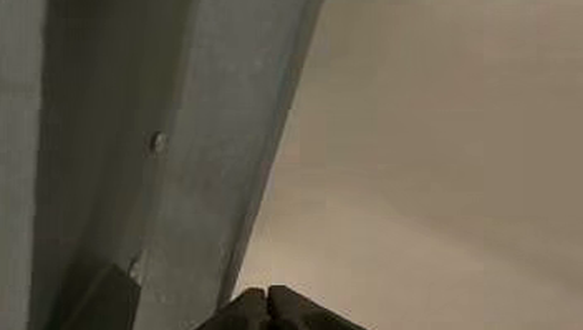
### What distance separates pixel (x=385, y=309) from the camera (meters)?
0.232 m

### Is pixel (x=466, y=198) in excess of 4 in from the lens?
Yes

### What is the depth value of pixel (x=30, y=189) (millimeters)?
127 mm

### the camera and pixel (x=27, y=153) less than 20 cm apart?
Yes

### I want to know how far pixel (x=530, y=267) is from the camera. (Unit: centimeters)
21.2 cm

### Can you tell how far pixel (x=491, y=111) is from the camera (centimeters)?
19.2 cm

